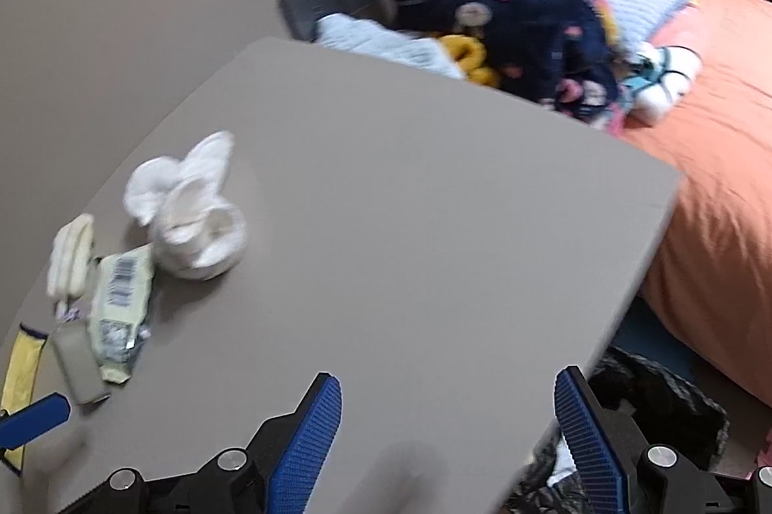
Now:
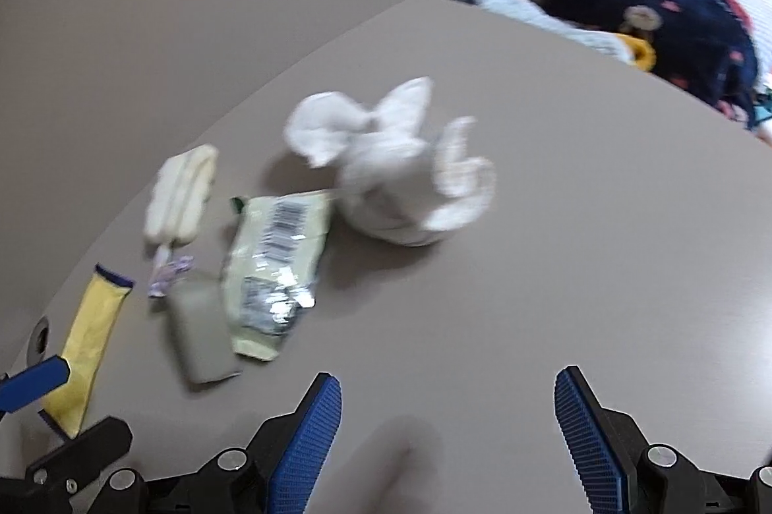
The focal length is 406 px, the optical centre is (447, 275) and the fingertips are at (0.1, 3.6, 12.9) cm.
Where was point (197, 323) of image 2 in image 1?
[73, 359]
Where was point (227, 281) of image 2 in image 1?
[91, 325]
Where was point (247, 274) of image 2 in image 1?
[102, 318]
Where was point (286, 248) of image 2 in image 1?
[125, 294]
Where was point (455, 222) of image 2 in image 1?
[217, 257]
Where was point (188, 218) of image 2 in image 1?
[75, 277]
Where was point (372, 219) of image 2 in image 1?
[170, 263]
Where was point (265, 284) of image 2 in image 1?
[113, 323]
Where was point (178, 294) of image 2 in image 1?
[59, 339]
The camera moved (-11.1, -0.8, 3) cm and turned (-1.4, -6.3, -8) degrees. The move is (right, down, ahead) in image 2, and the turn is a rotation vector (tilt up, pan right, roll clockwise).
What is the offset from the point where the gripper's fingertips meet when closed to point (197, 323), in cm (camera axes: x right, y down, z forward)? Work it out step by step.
In image 1: (73, 359)
Lens distortion: too large to triangulate
Estimated depth ≈ 18.7 cm
Right of the camera ≈ -13.4 cm
Down from the camera ≈ 2.6 cm
From the fingertips = (right, down, depth) - fingertips = (-13.4, 2.6, 18.7) - (0.1, 3.6, 12.9) = (-13.5, -1.0, 5.8) cm
Would closing now pinch that exact spot? no
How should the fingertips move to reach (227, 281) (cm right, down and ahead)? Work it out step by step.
In image 1: (91, 325)
Lens distortion: too large to triangulate
Estimated depth ≈ 19.6 cm
Right of the camera ≈ -11.9 cm
Down from the camera ≈ 0.3 cm
From the fingertips = (right, down, depth) - fingertips = (-11.9, 0.3, 19.6) - (0.1, 3.6, 12.9) = (-12.0, -3.3, 6.7) cm
Would closing now pinch that exact spot? no
